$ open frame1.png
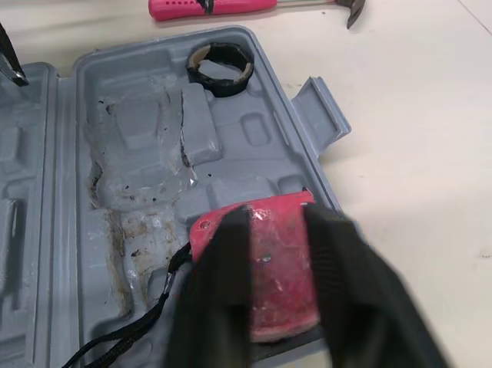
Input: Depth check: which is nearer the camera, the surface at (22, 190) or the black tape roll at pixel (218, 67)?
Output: The surface at (22, 190)
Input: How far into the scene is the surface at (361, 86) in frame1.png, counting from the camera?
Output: Approximately 22 cm
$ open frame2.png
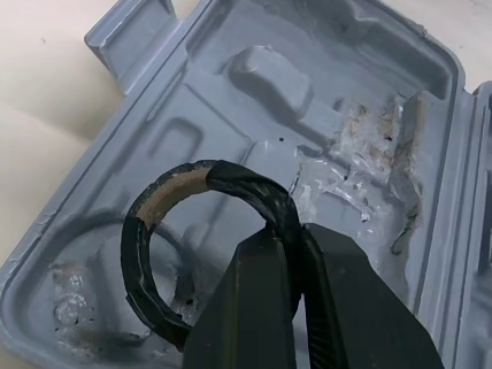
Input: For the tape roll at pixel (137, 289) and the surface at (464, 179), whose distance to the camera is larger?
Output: The surface at (464, 179)
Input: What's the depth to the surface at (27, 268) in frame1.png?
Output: Approximately 14 cm
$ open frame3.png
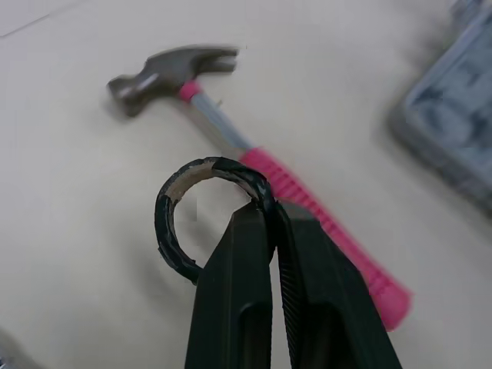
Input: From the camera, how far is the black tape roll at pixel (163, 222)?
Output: Approximately 9 cm
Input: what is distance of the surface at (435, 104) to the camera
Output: Approximately 19 cm
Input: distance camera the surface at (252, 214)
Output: Approximately 8 cm
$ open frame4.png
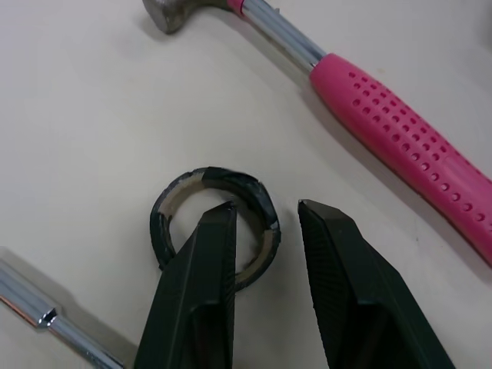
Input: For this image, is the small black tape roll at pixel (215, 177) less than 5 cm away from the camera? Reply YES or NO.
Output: NO
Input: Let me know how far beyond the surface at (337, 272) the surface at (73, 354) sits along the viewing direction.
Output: Approximately 3 cm
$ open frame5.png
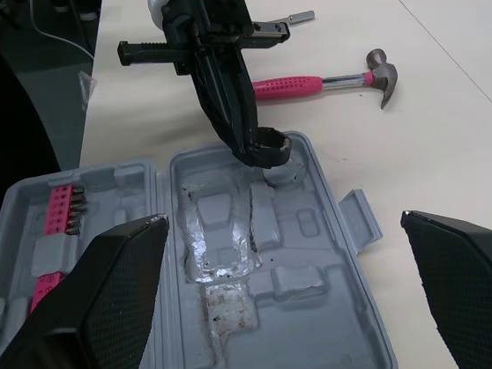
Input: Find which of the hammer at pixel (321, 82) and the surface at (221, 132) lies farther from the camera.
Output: The hammer at pixel (321, 82)
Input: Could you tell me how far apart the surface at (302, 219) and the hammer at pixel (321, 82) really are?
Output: Approximately 16 cm
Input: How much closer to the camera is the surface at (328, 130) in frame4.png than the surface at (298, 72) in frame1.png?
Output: 11 cm
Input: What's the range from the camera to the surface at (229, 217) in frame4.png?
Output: Approximately 9 cm
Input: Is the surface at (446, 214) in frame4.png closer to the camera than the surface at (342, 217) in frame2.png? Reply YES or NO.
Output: YES
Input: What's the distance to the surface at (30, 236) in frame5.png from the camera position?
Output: Approximately 27 cm
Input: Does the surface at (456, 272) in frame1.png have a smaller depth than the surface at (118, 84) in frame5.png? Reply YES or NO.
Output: YES
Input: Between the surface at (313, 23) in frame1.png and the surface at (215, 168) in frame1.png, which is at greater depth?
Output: The surface at (313, 23) in frame1.png
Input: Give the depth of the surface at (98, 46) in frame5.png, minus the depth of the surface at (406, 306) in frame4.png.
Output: 39 cm
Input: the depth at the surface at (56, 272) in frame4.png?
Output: Approximately 11 cm
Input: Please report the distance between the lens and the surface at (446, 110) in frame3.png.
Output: Approximately 19 cm
